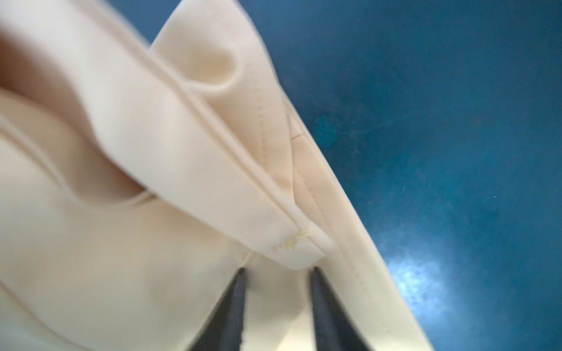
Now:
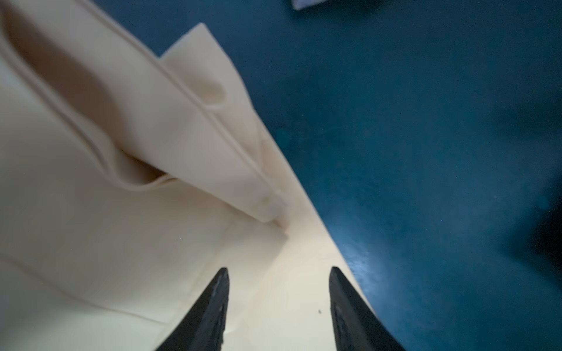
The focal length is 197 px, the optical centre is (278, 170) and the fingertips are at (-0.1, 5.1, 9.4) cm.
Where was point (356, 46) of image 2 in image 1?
out of view
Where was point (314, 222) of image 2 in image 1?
[374, 272]
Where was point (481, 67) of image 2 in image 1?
out of view
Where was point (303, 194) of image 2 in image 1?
[356, 226]
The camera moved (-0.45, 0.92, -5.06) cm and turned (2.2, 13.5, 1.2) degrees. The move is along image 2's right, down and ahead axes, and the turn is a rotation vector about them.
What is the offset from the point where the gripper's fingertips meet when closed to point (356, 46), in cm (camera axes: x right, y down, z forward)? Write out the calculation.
Same point in image 1: out of view, so can't triangulate
Depth ≈ 16.1 cm
Right of the camera ≈ 6.4 cm
Down from the camera ≈ -9.5 cm
From the fingertips = (right, down, depth) − fingertips = (6.4, -9.5, 16.1) − (-0.1, 5.1, 9.4) = (6.5, -14.6, 6.7) cm
Is that point where the fingertips would close? no
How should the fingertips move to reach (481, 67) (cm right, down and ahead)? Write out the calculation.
Same point in image 1: out of view, so can't triangulate
Depth ≈ 16.1 cm
Right of the camera ≈ 16.7 cm
Down from the camera ≈ -7.9 cm
From the fingertips = (right, down, depth) − fingertips = (16.7, -7.9, 16.1) − (-0.1, 5.1, 9.4) = (16.8, -13.0, 6.7) cm
Is that point where the fingertips would close? no
